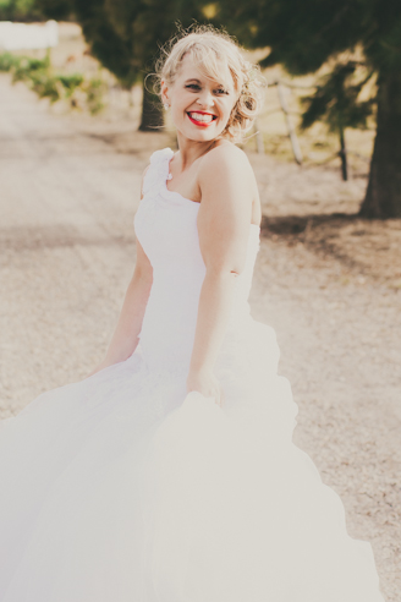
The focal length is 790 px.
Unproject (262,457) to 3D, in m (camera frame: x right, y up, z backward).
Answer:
(0.16, -0.41, -2.13)

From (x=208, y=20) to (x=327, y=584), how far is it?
7450 millimetres

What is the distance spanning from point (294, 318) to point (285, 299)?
0.47m

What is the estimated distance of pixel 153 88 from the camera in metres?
2.73

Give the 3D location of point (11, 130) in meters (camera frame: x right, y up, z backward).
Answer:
(-4.57, 4.13, -18.88)

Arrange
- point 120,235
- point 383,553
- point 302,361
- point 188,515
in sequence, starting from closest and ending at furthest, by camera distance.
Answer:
point 188,515, point 383,553, point 302,361, point 120,235

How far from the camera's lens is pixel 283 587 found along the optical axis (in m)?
2.02

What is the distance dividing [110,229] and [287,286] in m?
2.82

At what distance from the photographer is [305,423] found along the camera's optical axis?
4180mm

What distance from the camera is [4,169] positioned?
42.8 feet

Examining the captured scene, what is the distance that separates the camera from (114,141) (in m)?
16.5

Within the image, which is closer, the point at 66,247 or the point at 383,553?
the point at 383,553

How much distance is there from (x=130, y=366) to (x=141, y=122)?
16185mm

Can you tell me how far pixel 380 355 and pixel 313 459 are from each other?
1.55 m

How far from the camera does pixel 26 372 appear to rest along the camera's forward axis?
4826 mm

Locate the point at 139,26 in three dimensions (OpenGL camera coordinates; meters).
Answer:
(-1.09, 4.92, -13.82)

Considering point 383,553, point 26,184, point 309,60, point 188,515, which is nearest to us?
point 188,515

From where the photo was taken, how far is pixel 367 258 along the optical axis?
735 centimetres

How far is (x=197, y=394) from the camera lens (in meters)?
2.11

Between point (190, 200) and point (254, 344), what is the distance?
46cm

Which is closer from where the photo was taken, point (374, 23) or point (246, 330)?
point (246, 330)

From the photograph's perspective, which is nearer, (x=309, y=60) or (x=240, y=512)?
(x=240, y=512)

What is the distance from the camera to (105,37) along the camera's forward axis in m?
17.1
